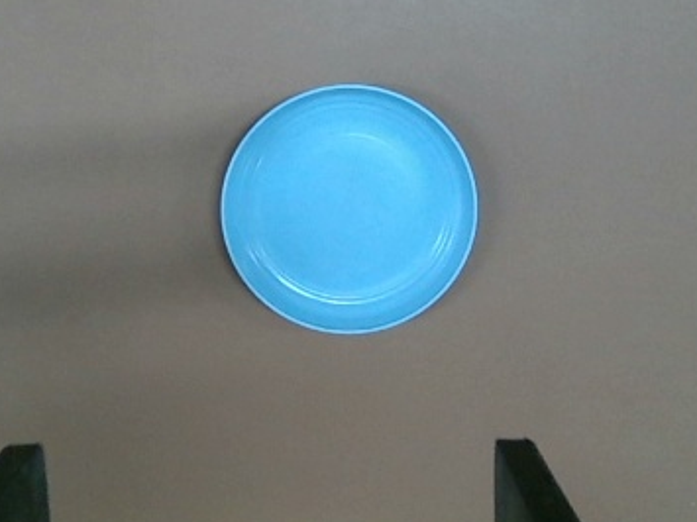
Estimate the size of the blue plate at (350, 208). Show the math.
Physical size: about 19.8 cm
Edges: (220, 209), (478, 209)
Size in the image = 478 - 220 = 258 px
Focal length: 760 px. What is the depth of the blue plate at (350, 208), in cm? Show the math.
Depth = focal length * physical size / size in the image = 760 * 19.8 / 258 = 58.3 cm
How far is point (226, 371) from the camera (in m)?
0.633
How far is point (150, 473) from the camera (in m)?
0.650
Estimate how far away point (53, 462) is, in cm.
64.8
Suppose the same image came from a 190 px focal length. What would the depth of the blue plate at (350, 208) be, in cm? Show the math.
Depth = focal length * physical size / size in the image = 190 * 19.8 / 258 = 14.6 cm
